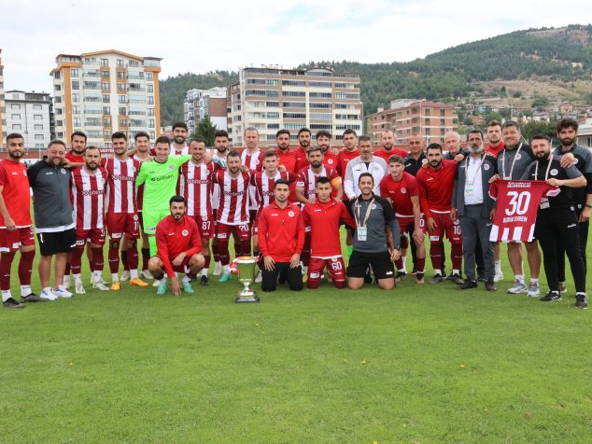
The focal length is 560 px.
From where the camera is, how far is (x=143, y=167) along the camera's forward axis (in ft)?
27.2

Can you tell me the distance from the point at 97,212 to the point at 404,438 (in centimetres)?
603

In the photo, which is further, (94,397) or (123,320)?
(123,320)

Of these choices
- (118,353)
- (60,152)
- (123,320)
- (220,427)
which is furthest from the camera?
(60,152)

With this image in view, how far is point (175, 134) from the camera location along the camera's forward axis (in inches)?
366

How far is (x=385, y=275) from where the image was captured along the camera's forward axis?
7.85 metres

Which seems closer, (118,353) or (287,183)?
(118,353)

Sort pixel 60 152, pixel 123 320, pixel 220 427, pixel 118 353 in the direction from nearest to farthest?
pixel 220 427 < pixel 118 353 < pixel 123 320 < pixel 60 152

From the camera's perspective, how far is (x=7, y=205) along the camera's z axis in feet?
23.0

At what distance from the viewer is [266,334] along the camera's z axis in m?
5.57

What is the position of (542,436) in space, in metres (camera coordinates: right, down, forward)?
(1.50, 1.30, 3.39)

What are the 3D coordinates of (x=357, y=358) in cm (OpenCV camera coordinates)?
(52, 117, 478)

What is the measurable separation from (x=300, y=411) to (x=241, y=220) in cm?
527

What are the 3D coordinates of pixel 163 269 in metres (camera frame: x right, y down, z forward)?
(-1.84, 0.66, 7.82)

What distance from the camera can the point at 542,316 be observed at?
6076 mm

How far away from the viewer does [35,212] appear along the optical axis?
7.44 metres

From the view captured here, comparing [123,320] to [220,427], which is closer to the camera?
[220,427]

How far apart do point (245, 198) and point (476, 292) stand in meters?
3.68

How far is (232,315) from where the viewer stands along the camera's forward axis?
6.37 metres

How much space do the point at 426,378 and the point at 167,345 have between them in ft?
7.87

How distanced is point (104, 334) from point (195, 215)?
334cm

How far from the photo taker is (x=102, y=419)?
145 inches

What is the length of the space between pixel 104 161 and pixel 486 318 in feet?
19.0
